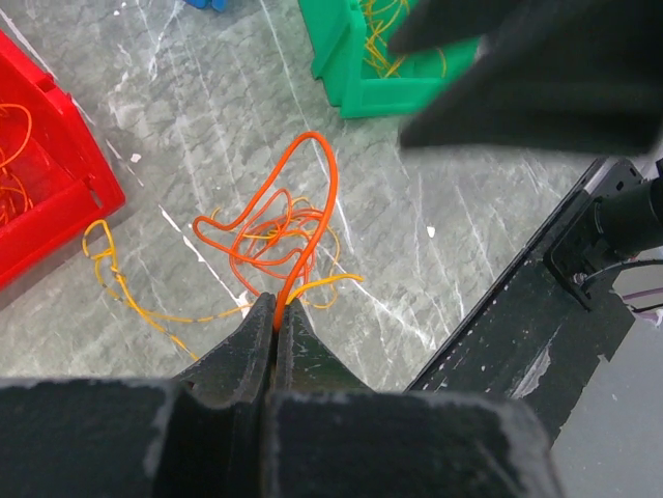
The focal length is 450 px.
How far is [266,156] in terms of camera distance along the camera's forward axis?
348mm

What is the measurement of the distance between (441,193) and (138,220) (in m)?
0.259

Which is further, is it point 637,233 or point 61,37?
point 637,233

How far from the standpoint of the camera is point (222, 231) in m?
0.315

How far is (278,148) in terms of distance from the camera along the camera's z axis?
354 millimetres

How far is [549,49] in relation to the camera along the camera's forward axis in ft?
0.436

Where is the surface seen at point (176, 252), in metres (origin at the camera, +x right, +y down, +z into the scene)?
(-0.106, 0.002, 0.298)

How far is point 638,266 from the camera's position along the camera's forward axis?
1.562 feet

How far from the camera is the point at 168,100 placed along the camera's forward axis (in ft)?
1.072

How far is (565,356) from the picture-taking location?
1.342 ft

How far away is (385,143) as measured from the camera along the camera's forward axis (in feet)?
1.314

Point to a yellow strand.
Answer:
(117,279)

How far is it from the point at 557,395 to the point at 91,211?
1.279 feet

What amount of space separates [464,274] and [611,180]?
0.796 feet

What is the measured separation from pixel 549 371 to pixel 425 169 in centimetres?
20.6

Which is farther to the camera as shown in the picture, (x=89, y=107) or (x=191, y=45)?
(x=191, y=45)

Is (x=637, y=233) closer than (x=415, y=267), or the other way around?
(x=415, y=267)

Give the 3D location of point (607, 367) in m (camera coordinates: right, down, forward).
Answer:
(0.255, 0.110, 0.427)
